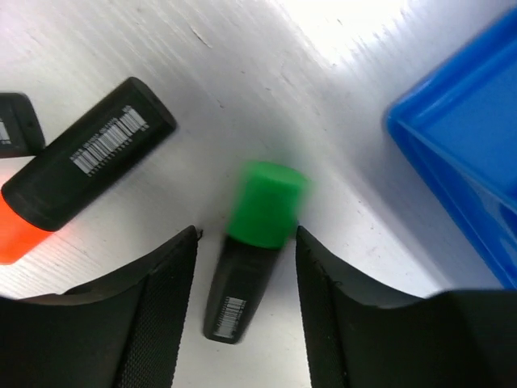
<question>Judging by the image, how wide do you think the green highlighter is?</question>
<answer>I'd put it at 0.025 metres.</answer>
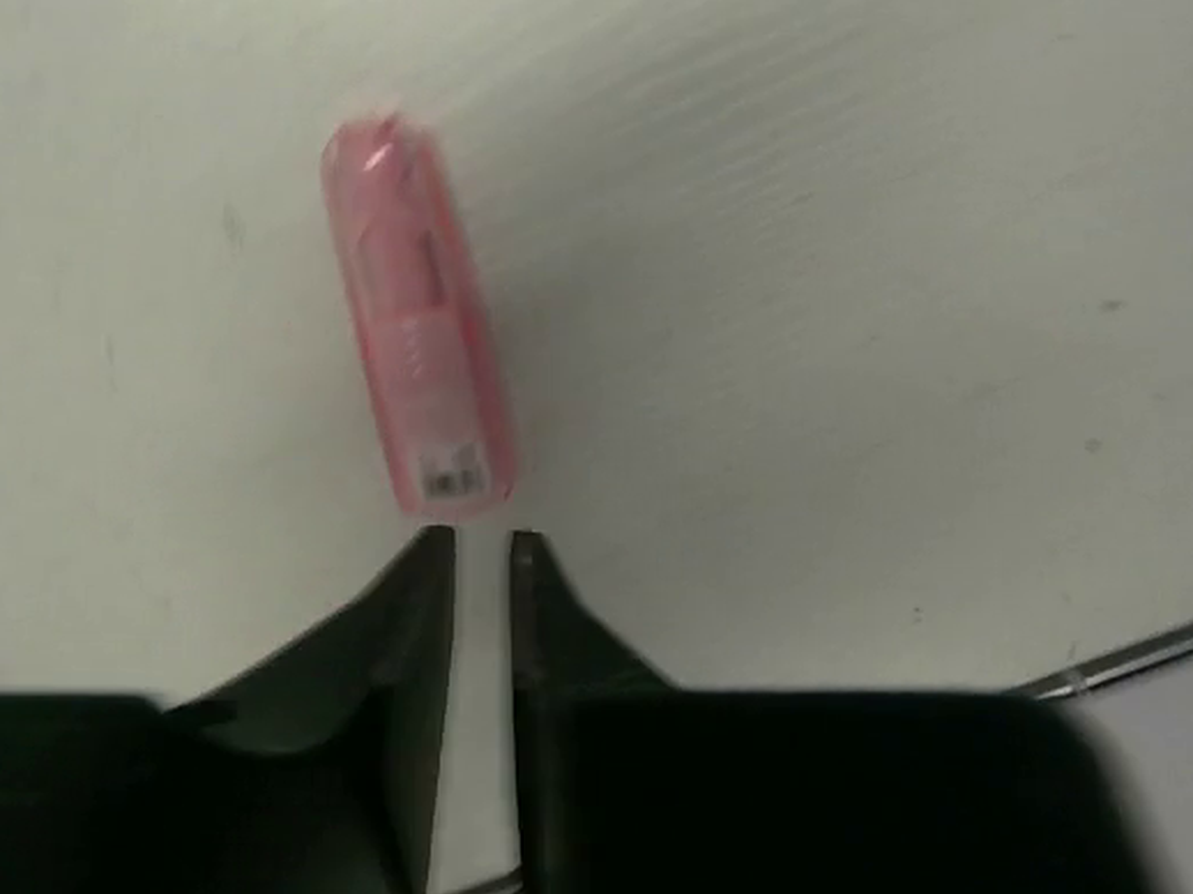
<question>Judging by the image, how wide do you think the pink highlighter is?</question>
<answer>I'd put it at 0.026 metres.</answer>
